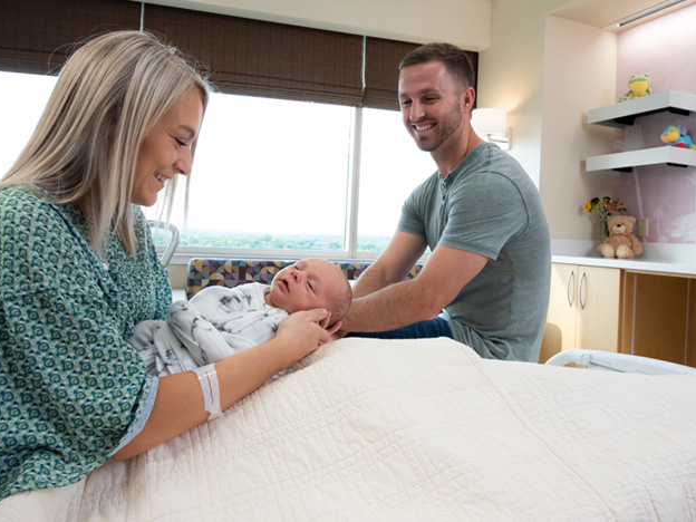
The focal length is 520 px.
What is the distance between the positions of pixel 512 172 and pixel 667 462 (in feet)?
3.27

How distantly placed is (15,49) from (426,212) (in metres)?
2.93

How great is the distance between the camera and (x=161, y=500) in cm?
72

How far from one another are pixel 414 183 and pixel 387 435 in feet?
12.3

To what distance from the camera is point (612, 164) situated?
3.59 meters

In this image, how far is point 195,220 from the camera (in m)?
3.76

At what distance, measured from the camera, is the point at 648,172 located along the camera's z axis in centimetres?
364

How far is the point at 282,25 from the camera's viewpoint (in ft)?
12.4

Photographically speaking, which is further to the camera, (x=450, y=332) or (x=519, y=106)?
(x=519, y=106)

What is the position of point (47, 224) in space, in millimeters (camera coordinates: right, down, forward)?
(-426, -51, 731)

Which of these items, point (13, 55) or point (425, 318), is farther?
point (13, 55)

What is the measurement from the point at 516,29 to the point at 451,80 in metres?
2.55

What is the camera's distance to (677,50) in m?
3.43

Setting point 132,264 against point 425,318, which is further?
point 425,318

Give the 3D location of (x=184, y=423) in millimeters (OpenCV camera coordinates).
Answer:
(-253, 251, 799)

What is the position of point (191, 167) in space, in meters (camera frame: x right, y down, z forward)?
(-0.31, -0.19, 1.04)

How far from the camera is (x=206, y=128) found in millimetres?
3747

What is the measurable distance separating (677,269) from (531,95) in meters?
1.70

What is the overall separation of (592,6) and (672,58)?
0.63m

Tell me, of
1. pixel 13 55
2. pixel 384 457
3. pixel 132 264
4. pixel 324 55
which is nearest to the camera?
pixel 384 457

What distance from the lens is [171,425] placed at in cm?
79

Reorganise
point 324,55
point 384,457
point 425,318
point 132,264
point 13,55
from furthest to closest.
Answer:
1. point 324,55
2. point 13,55
3. point 425,318
4. point 132,264
5. point 384,457

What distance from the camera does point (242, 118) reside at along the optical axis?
12.7ft
